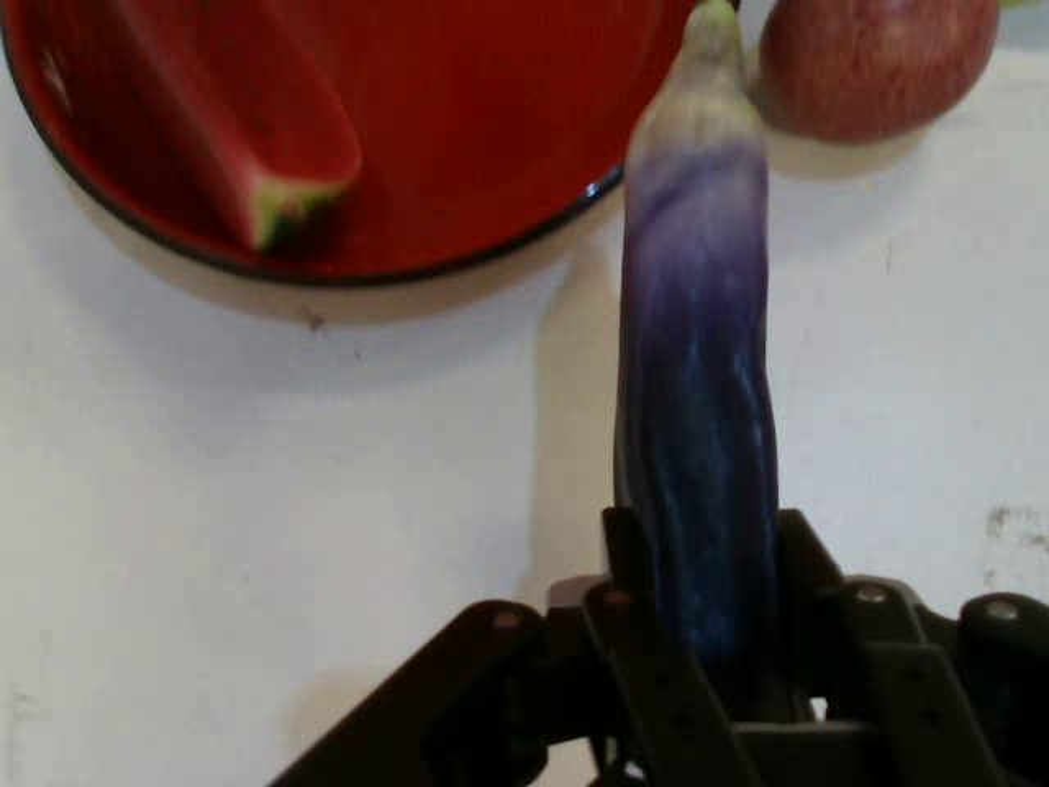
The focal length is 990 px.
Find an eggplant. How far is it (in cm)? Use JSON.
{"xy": [694, 410], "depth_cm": 16.7}
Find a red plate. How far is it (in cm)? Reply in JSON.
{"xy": [497, 107], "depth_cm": 33.8}
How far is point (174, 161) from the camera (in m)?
0.323
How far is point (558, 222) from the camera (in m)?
0.308
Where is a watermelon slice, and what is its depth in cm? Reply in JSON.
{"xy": [253, 115], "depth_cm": 29.2}
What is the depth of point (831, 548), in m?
0.303
